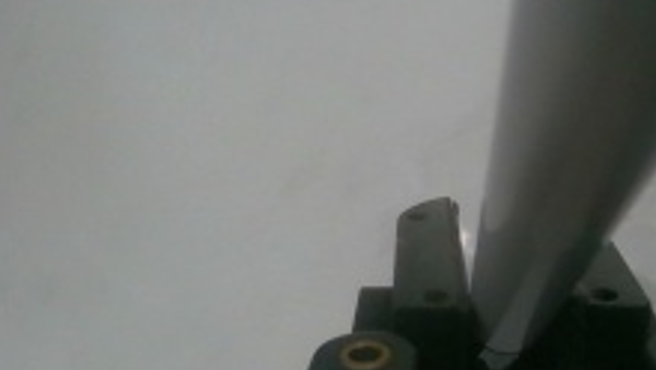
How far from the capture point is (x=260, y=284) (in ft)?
0.519

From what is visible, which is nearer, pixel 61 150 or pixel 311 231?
pixel 311 231

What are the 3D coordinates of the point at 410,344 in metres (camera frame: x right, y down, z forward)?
(0.010, 0.020, 0.079)

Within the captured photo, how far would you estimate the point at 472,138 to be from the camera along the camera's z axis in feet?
0.452

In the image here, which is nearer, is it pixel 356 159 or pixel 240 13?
pixel 356 159

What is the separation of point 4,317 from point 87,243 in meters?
0.039

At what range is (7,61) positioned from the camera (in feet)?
0.945

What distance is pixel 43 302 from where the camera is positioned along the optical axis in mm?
208

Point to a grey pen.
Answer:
(609,70)

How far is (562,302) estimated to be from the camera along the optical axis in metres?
0.073

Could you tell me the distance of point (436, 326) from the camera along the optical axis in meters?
0.078

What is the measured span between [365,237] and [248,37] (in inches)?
3.28

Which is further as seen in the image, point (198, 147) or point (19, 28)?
point (19, 28)

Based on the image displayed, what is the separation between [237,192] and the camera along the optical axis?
17.6 centimetres

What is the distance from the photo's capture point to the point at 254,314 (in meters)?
0.156

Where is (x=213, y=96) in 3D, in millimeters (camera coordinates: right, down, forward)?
(-32, -25, 198)

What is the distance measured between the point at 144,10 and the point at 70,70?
1.50 inches

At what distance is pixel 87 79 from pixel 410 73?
13.6cm
